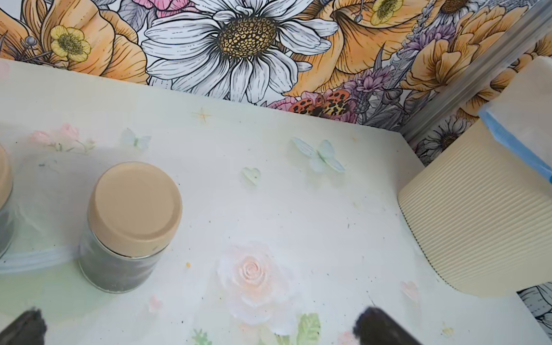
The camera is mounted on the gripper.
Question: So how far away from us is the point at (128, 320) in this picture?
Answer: about 31.1 cm

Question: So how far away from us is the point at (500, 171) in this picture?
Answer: about 54.6 cm

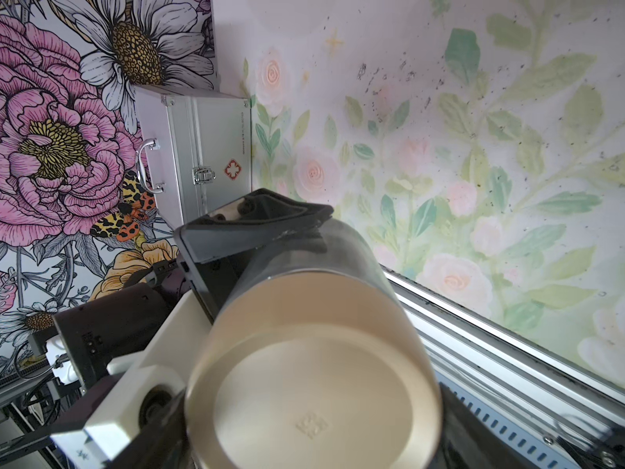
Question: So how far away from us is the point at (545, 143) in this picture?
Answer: about 25.0 cm

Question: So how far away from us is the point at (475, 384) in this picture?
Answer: about 35.9 cm

